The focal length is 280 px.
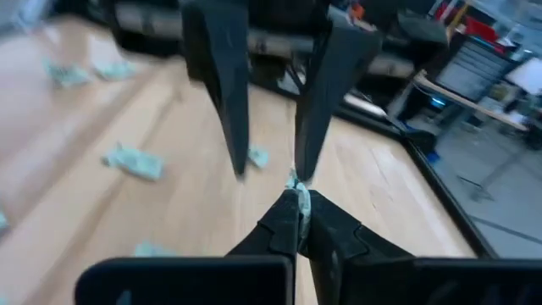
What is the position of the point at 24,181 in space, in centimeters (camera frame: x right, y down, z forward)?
(-20.6, 2.2, 22.5)

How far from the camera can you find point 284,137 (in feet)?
1.47

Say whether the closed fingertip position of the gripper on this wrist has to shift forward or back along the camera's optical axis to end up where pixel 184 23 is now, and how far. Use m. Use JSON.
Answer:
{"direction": "forward", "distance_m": 0.022}

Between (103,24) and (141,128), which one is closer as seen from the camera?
(141,128)

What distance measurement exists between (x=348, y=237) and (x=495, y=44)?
280.9 cm

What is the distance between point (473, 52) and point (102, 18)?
2.50 metres

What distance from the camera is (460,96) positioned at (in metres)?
2.27

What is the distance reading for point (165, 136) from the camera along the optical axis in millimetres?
336

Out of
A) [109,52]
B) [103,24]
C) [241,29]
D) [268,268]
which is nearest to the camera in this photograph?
[268,268]

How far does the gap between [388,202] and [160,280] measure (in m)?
0.44

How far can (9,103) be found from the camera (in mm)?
280

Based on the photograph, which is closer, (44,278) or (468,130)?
(44,278)

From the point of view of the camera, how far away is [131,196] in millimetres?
255

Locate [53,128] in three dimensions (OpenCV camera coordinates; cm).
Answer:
(-22.5, -2.8, 27.8)

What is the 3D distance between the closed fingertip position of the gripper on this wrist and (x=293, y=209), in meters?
0.02

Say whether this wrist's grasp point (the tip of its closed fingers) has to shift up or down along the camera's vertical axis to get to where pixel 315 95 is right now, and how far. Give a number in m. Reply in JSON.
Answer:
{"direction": "up", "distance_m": 0.046}

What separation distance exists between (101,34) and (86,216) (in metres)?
0.39

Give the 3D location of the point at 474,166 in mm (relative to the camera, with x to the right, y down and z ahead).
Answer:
(2449, 133, 3314)

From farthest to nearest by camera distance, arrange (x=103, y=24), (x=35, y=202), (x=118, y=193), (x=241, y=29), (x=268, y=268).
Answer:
(x=103, y=24)
(x=118, y=193)
(x=35, y=202)
(x=241, y=29)
(x=268, y=268)

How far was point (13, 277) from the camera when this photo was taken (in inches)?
6.90

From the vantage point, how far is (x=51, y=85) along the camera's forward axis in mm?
323

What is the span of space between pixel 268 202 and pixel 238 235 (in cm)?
6.3

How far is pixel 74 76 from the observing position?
35.3cm

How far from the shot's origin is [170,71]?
46.8cm

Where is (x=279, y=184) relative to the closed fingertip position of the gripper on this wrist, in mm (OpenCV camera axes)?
(-3, 18, 244)

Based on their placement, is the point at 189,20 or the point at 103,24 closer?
the point at 189,20

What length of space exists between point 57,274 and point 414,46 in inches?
10.71
